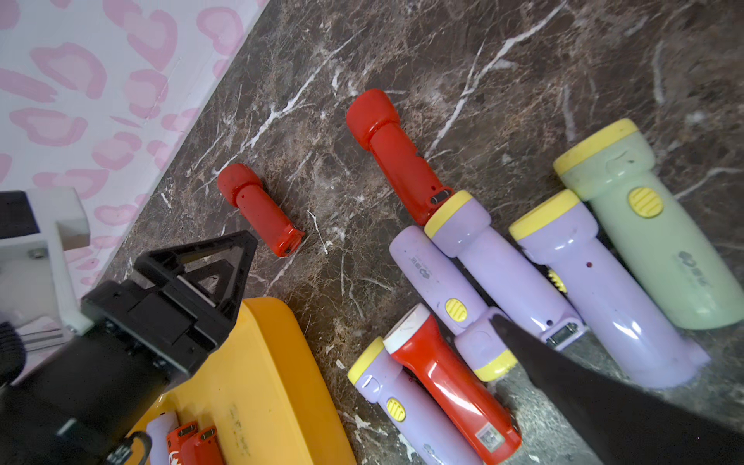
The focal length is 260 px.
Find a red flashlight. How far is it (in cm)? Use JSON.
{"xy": [238, 183], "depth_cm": 29.0}
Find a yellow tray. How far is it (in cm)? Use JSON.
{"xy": [257, 391], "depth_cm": 25.5}
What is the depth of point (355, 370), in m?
0.209
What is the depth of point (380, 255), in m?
0.256
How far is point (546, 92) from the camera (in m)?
0.202
